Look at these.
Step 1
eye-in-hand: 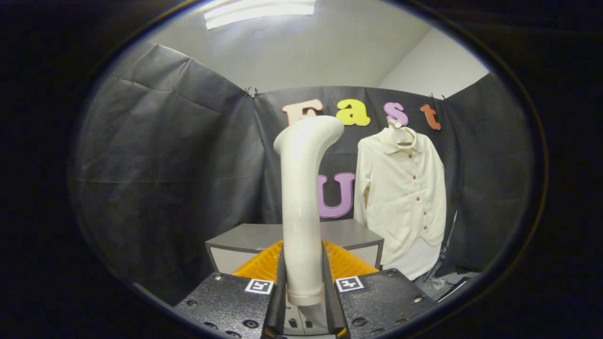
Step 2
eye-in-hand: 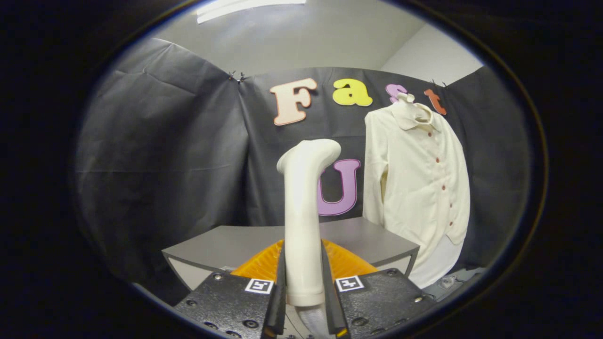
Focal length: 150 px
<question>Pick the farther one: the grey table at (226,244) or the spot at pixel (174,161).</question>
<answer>spot at pixel (174,161)</answer>
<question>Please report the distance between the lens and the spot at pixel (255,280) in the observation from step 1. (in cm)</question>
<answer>6.7</answer>
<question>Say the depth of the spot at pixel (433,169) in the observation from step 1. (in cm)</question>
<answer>51.9</answer>
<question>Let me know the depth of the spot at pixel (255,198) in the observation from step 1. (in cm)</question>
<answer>77.0</answer>
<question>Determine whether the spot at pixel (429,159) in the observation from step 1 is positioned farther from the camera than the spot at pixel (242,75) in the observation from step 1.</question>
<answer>No</answer>
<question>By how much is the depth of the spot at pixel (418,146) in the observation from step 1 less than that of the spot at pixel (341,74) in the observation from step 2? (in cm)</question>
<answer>26.2</answer>
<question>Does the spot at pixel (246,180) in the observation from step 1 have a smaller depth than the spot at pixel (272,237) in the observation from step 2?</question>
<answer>No</answer>
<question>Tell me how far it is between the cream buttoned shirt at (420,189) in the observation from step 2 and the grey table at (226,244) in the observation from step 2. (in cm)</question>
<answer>53.5</answer>
